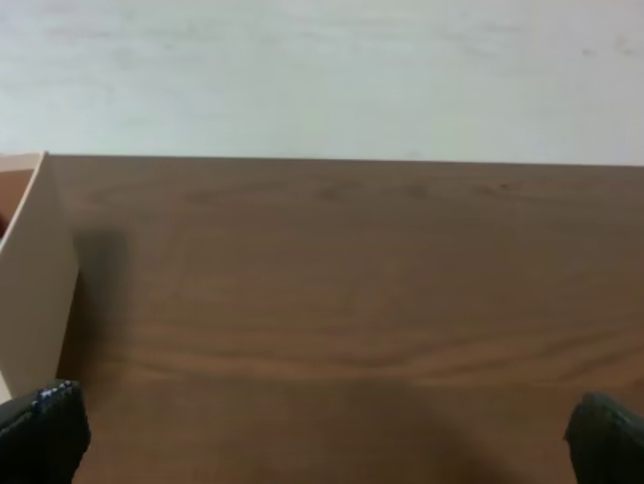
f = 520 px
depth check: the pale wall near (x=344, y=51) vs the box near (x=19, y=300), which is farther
The pale wall, by depth.

